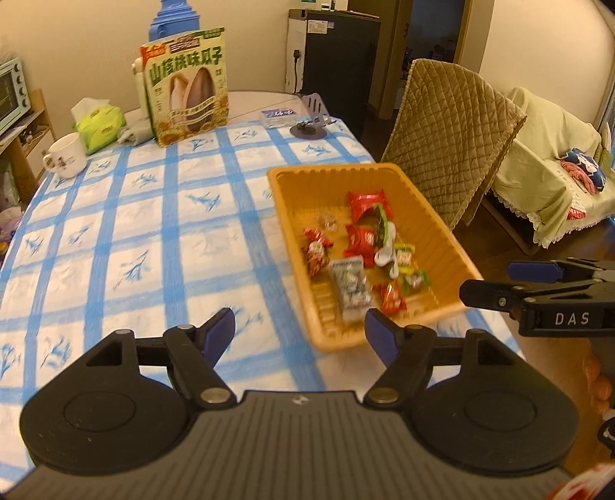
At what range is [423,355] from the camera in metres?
0.077

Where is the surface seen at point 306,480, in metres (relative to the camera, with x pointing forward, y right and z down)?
(0.037, 0.001, 0.041)

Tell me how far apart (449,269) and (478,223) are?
1.660m

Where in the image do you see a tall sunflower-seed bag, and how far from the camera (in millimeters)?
[188,85], 520 millimeters

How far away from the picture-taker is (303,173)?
1.351 feet

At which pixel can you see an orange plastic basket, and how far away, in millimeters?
(442,246), 344 millimeters

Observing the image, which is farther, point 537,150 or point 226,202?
point 537,150

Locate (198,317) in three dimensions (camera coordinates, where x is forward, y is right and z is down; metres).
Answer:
(0.309, -0.117, 0.086)

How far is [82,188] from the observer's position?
468mm

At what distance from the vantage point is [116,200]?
0.444 meters

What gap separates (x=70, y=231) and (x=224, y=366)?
0.375 metres

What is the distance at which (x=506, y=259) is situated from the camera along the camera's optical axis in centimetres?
143.9

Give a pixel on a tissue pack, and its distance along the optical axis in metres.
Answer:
[100,125], 0.552 metres

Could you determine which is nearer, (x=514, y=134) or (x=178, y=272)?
(x=178, y=272)

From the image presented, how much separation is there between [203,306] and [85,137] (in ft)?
1.897

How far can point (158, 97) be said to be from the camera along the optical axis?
487 millimetres

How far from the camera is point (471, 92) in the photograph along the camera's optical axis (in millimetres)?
643

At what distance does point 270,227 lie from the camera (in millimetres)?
418

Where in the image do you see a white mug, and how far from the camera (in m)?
(67, 154), 0.454 m

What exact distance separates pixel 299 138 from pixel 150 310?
48.1cm

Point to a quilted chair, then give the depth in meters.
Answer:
(450, 154), 0.775 meters

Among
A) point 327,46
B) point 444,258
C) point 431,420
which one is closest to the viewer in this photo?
point 431,420

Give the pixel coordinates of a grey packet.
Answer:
(350, 285)
